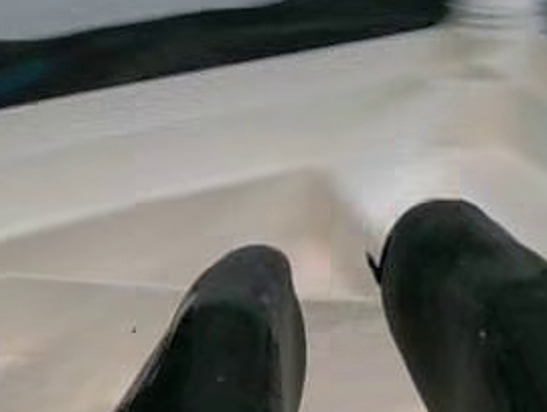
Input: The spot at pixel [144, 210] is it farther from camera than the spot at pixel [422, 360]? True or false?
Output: True
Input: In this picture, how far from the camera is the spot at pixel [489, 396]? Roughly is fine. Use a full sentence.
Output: The spot at pixel [489, 396] is at a depth of 7 cm.
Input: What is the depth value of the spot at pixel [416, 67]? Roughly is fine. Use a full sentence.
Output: From where the picture was taken, the spot at pixel [416, 67] is about 40 cm away.
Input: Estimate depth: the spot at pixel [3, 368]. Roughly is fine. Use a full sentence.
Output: From the look of it, the spot at pixel [3, 368] is 24 cm from the camera.
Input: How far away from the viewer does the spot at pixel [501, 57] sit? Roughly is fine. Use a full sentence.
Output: The camera is separated from the spot at pixel [501, 57] by 40 cm.
